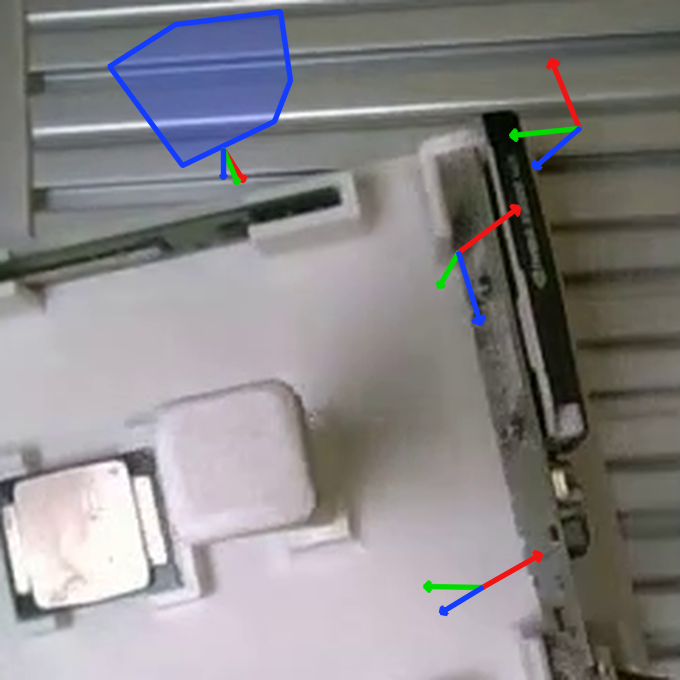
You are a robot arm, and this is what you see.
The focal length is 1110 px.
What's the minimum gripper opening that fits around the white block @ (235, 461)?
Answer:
About 29 mm
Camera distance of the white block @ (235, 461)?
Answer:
About 217 mm
